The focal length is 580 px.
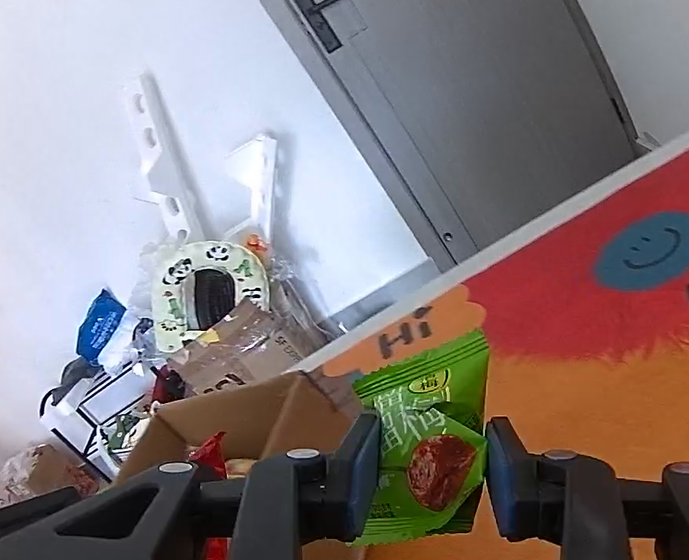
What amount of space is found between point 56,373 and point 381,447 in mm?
2516

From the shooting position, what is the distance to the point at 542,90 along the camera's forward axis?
1.82 metres

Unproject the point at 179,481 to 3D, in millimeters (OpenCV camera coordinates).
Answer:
(-28, 32, 90)

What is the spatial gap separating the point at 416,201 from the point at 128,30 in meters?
1.15

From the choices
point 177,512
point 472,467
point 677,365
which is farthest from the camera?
point 677,365

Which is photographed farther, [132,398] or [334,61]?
[132,398]

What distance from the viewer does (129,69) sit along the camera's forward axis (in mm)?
1781

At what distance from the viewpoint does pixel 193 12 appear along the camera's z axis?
1.71m

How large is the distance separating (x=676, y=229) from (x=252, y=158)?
5.217ft

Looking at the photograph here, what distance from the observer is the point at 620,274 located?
39.6 cm

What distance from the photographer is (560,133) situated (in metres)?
1.89

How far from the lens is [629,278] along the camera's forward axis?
38.8cm

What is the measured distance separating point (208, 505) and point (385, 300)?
2059 millimetres

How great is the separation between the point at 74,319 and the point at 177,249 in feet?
2.53

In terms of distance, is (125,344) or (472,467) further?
(125,344)

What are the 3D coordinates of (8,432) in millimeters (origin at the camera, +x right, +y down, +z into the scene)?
(-1651, 711, 2437)

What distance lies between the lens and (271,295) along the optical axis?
5.970ft

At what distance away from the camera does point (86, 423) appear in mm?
2174

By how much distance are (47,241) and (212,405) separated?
1952 millimetres

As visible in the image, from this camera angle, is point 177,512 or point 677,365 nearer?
point 177,512

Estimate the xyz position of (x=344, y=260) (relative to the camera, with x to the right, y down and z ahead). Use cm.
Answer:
(0.1, -7.1, 208.4)

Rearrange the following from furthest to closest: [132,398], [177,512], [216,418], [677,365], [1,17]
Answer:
[132,398]
[1,17]
[216,418]
[677,365]
[177,512]

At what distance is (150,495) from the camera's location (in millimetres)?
86
